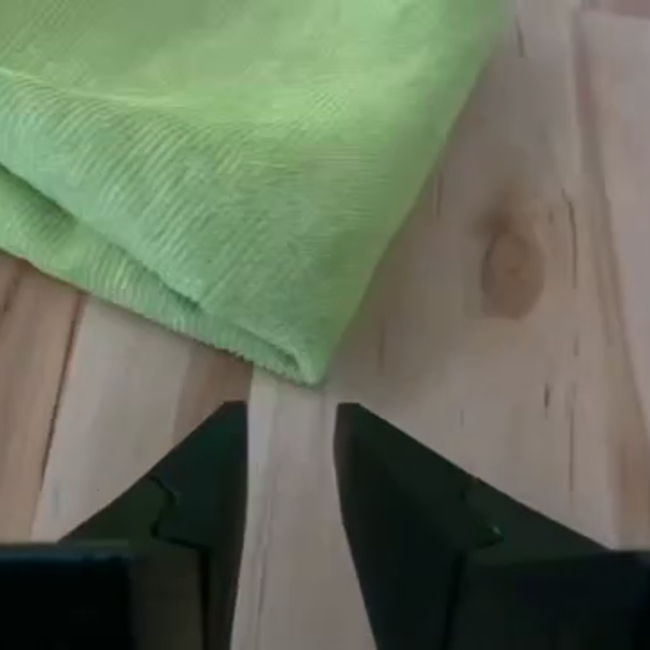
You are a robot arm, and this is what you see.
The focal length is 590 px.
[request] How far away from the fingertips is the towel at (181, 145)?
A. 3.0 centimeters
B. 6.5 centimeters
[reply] B.
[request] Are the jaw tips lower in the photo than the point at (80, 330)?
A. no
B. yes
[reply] B.
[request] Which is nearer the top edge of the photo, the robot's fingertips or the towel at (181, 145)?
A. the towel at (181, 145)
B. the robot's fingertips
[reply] A.
